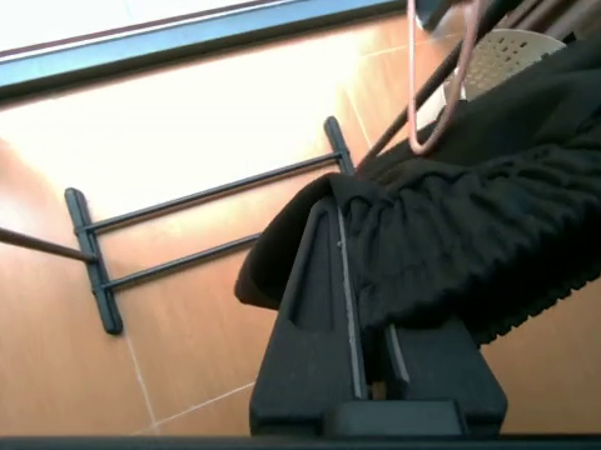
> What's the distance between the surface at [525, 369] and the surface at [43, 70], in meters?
1.69
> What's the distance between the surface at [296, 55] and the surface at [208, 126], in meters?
0.38
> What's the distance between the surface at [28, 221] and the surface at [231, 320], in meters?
0.63
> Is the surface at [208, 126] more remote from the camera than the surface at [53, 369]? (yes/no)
yes
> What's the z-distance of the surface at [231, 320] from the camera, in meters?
1.17
